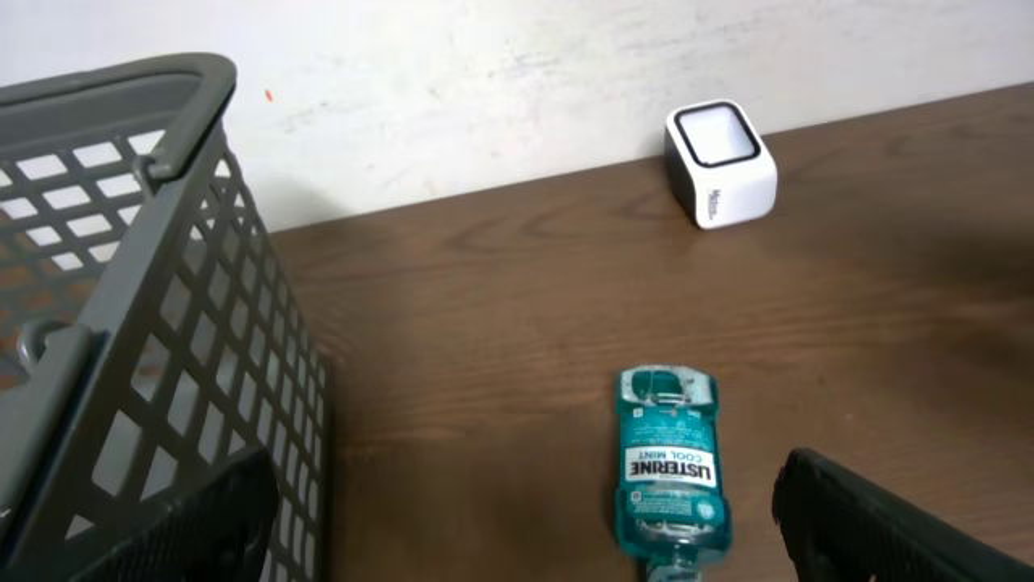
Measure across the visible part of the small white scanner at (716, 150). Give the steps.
True size ≈ 13.6 cm
Endpoints: (704, 102), (734, 223)
Apparent size = √((734 − 704)² + (223 − 102)²) = 125 px
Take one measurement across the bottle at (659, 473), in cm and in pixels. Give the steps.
True size ≈ 6.4 cm
Endpoints: (621, 473), (721, 473)
Apparent size = 721 − 621 = 100 px
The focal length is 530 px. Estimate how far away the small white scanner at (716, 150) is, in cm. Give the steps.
Depth = focal length × true size / apparent size = 530 × 13.6 / 125 = 57.7 cm
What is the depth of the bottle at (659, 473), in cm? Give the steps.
Depth = focal length × true size / apparent size = 530 × 6.4 / 100 = 33.9 cm
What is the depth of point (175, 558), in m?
0.075
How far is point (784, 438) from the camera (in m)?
0.383
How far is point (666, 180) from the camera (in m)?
0.631
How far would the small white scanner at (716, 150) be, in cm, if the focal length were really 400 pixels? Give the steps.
Depth = focal length × true size / apparent size = 400 × 13.6 / 125 = 43.5 cm
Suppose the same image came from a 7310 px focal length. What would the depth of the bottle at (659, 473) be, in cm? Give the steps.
Depth = focal length × true size / apparent size = 7310 × 6.4 / 100 = 467.8 cm
